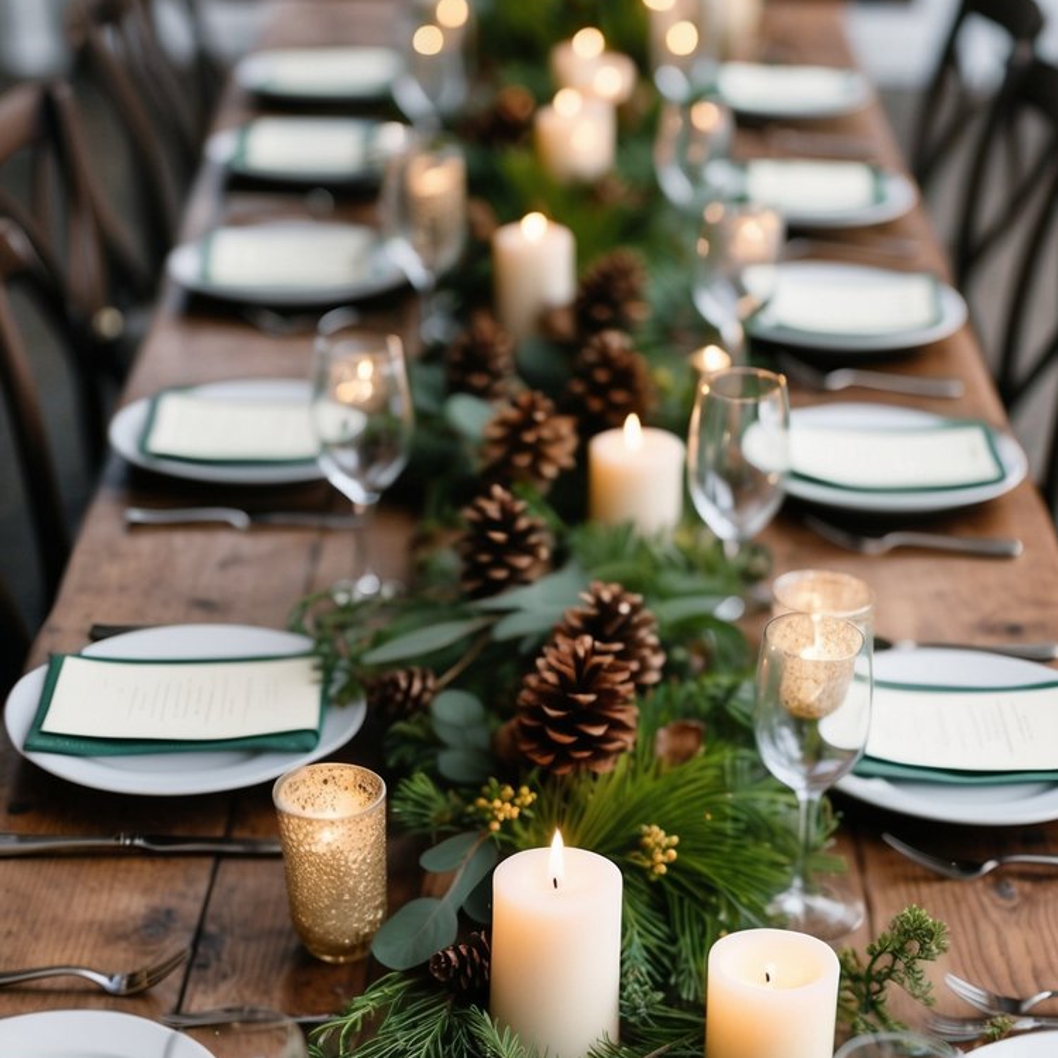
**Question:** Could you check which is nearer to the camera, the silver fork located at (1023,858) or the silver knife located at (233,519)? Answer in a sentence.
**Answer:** Between the silver fork located at (1023,858) and the silver knife located at (233,519), the lens is nearest to the silver fork.

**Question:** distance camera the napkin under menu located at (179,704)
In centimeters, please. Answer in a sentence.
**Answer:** Seen from the camera, the napkin under menu located at (179,704) lies at a depth of 218.1cm.

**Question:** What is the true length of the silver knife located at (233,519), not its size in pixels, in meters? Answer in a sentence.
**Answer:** The overall length of the silver knife located at (233,519) works out to 0.202m.

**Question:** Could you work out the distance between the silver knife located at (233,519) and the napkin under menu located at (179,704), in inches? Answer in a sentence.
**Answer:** Going straight from the silver knife located at (233,519) to the napkin under menu located at (179,704) covers 14.4in.

